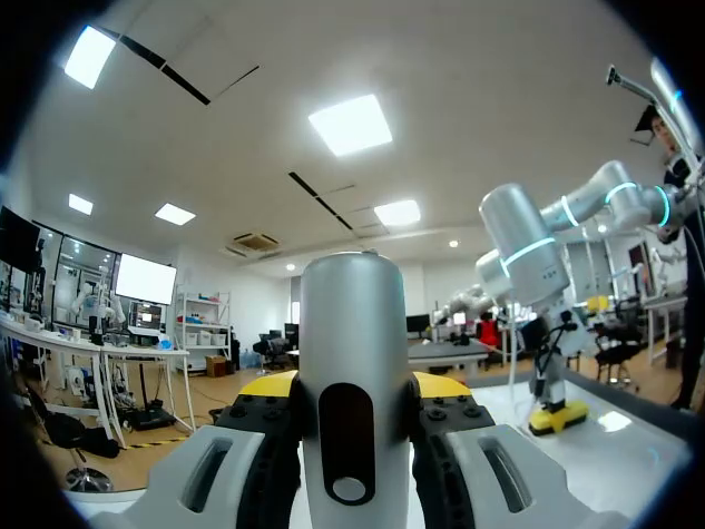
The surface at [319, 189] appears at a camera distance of 112.8 inches.
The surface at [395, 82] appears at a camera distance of 56.0 inches.
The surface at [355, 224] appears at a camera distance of 151.1 inches.
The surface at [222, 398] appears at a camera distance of 94.3 inches.
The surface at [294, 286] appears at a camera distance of 248.4 inches.
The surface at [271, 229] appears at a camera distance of 152.5 inches.
